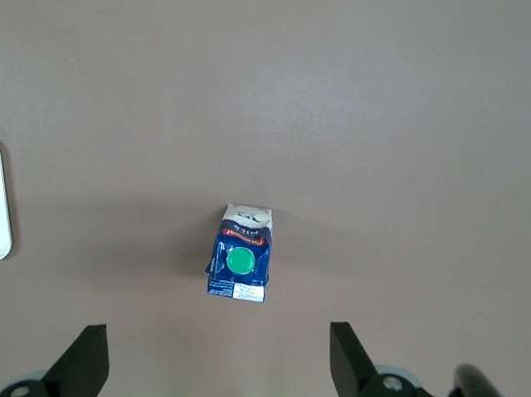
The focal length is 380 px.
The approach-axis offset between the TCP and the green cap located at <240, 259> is 11 in.
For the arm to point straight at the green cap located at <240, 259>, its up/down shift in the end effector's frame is 2 in down.
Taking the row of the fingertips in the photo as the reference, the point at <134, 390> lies below it.
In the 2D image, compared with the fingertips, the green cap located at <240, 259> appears higher.
